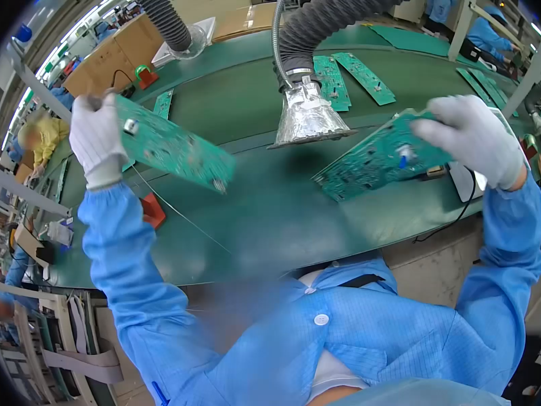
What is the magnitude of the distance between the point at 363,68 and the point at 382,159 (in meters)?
0.551

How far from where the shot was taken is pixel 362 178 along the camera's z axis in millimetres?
320

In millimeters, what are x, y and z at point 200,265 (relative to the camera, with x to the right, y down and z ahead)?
(-194, 168, 532)

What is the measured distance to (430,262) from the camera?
987mm

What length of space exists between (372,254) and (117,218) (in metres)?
0.593

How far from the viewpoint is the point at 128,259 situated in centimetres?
21.4

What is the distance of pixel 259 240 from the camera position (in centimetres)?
47.6

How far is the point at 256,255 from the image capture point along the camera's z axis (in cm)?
47.7

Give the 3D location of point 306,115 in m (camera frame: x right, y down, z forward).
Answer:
(0.058, -0.146, 0.321)

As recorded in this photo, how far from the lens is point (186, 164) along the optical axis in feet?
1.115

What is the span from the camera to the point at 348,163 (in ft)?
1.029

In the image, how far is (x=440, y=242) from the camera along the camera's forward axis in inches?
41.56

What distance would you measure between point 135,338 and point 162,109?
28.16 inches

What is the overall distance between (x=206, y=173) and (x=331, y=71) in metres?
0.542

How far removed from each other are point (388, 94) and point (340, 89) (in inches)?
6.42

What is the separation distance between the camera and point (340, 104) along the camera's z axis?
0.519 metres

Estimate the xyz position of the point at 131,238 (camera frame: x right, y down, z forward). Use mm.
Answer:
(-177, 43, 219)
